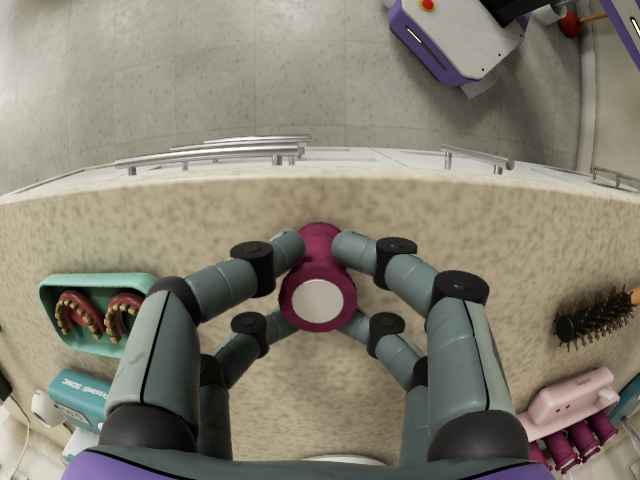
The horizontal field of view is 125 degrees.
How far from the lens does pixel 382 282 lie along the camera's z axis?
0.11m

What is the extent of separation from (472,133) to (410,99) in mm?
272

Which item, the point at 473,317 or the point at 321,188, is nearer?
the point at 473,317

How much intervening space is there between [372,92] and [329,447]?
981 mm

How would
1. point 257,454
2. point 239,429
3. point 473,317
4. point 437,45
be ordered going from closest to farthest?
point 473,317, point 239,429, point 257,454, point 437,45

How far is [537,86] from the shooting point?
84.7cm

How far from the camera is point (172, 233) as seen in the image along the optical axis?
17.5 centimetres

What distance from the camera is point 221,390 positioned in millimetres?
89

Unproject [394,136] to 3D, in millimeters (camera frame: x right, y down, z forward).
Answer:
(260, -361, 957)

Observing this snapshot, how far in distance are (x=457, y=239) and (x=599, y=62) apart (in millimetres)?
1432

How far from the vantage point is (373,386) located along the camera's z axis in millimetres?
227

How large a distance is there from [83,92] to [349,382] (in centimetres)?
142.7

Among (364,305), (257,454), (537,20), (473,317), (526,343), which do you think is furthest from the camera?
(537,20)

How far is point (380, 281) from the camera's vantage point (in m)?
0.11

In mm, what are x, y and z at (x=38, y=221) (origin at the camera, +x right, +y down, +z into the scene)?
(-245, -16, 171)

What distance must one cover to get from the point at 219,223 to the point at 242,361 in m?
0.09

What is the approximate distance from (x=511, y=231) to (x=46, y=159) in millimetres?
1708

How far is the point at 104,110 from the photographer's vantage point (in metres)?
0.89

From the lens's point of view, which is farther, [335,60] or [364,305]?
[335,60]

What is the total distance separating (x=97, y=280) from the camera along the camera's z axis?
0.562 ft

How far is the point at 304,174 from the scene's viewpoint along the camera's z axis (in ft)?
0.54

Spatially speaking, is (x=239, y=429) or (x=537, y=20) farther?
(x=537, y=20)

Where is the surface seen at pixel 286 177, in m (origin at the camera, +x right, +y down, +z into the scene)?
(-0.019, -0.035, 0.163)
